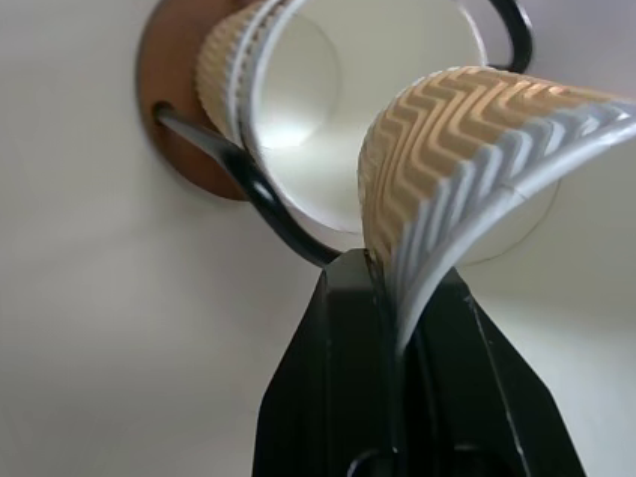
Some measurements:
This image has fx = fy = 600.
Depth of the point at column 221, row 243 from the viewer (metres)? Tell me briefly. 0.297 meters, roughly.
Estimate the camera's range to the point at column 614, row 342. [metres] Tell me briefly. Around 0.118 meters.
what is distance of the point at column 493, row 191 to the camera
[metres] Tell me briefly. The point at column 493, row 191 sits about 0.070 meters away.
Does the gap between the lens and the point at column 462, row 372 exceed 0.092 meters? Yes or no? No
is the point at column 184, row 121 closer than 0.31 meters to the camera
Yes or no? Yes
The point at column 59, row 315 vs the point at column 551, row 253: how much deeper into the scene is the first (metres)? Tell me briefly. That's about 0.147 meters.
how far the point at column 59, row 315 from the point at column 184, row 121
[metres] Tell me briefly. Just about 0.111 meters.
